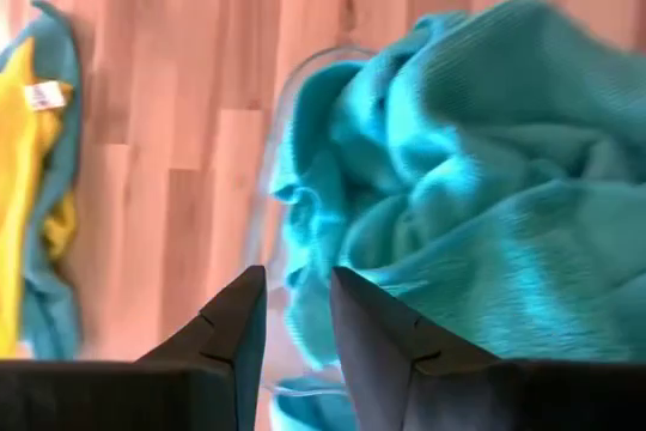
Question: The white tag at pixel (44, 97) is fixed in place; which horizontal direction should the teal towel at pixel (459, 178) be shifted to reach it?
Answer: left

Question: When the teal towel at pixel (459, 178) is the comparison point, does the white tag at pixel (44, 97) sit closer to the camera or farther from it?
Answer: farther

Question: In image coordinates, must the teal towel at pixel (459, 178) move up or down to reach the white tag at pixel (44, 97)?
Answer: up

